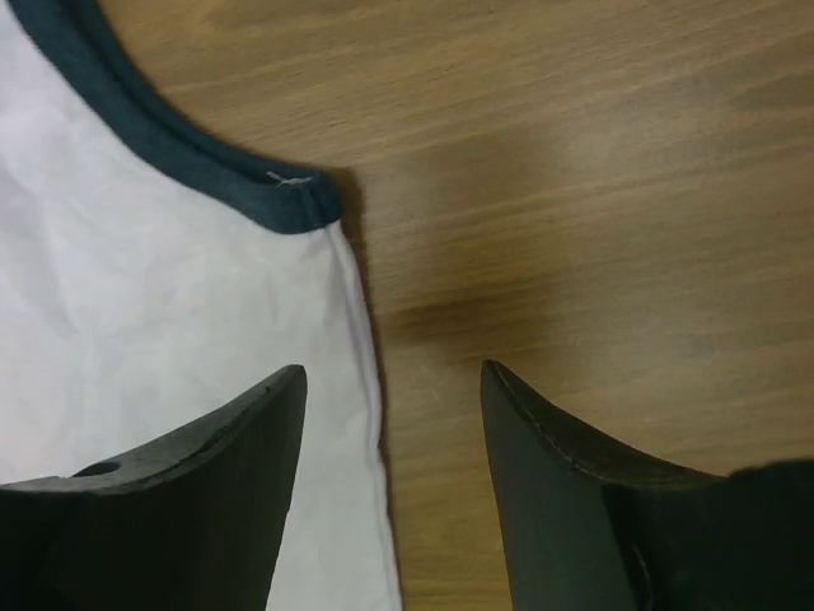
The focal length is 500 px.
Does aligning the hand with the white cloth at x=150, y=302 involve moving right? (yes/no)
No.
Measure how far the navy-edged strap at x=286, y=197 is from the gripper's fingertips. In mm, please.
66
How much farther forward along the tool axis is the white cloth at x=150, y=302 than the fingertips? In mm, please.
53
